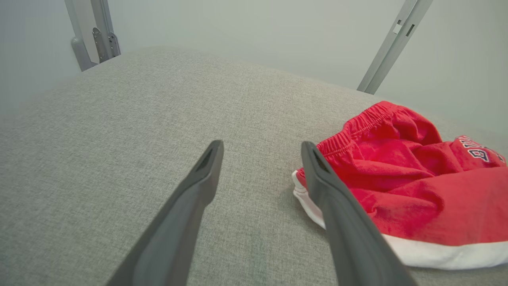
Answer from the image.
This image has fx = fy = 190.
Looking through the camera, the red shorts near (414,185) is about 17 cm away.
